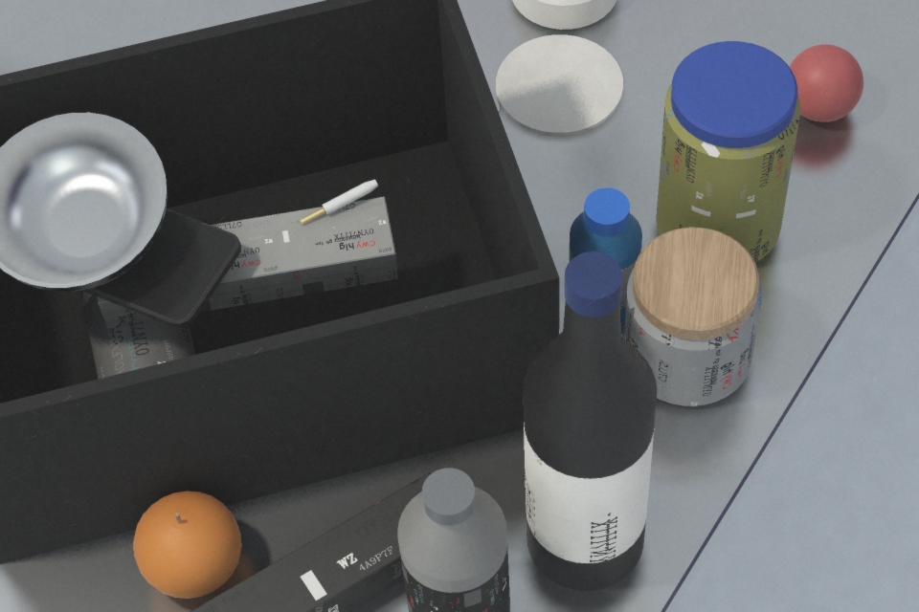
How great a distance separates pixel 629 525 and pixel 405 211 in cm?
33.3

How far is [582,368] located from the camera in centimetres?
104.2

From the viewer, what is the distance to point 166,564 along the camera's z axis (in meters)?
1.190

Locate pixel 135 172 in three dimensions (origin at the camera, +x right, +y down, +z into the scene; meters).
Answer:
(-0.210, -0.087, 1.249)

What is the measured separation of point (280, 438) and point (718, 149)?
33.7cm

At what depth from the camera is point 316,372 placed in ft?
3.830

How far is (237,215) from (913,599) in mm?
962

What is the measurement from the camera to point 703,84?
4.112 ft

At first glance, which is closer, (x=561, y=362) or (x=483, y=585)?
(x=561, y=362)

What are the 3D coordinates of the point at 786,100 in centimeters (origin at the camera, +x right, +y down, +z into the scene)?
(21.1, -13.3, 124.3)

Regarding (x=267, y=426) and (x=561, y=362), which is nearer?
(x=561, y=362)

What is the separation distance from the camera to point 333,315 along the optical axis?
1346 mm

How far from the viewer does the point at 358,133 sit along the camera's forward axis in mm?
1393

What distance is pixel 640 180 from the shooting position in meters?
1.404

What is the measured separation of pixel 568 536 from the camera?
1167 millimetres

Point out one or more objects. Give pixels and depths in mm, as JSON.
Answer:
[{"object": "bottle", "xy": [588, 437], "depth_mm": 1067}, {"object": "jar", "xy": [728, 143], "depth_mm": 1237}]

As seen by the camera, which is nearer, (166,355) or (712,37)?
(166,355)

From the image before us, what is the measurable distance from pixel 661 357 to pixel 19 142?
1.434ft
